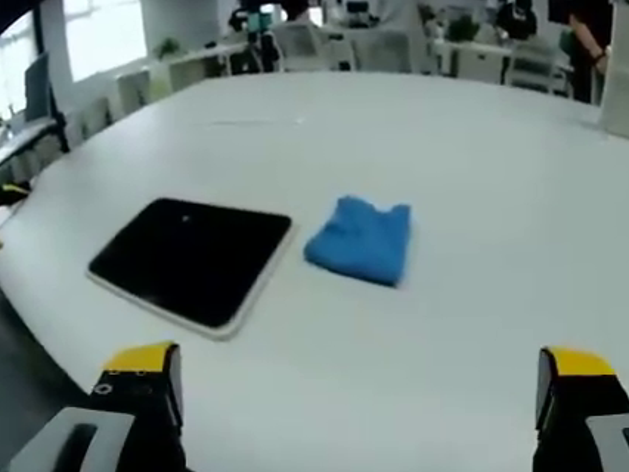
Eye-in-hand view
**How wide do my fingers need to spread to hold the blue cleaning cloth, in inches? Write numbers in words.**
three inches

